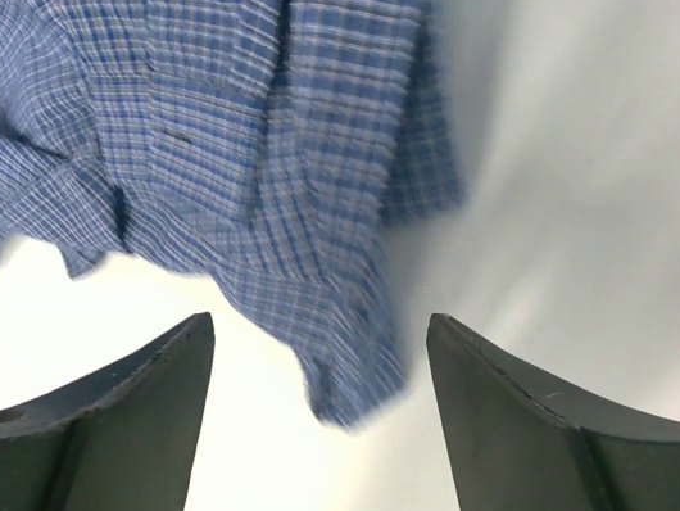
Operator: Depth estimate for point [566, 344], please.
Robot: 20.0 cm.
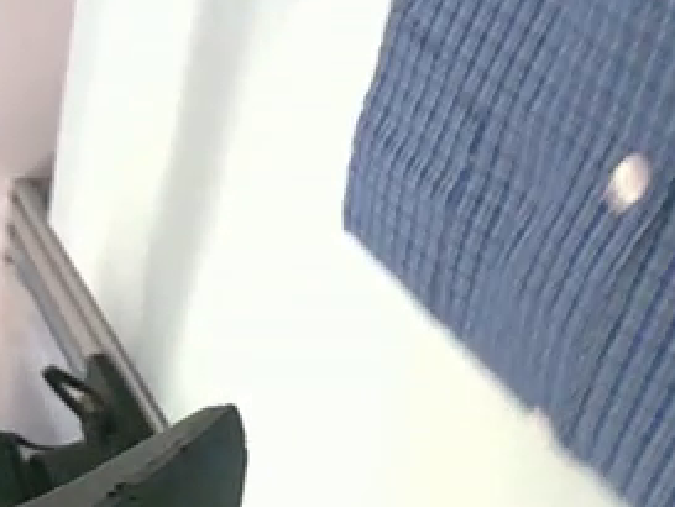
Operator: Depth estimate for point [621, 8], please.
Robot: 27.2 cm.
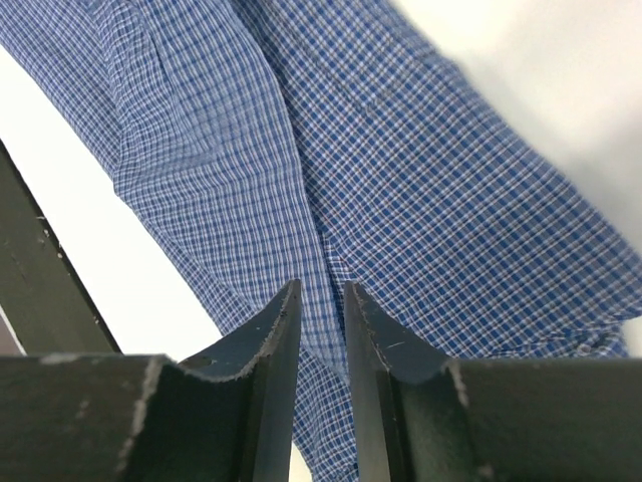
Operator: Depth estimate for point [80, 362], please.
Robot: 3.5 cm.
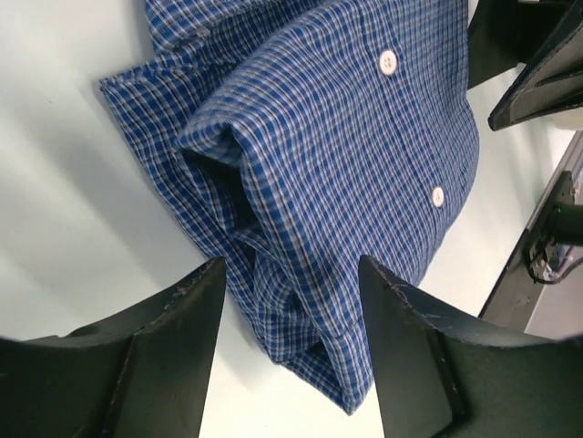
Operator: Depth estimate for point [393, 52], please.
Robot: 20.5 cm.
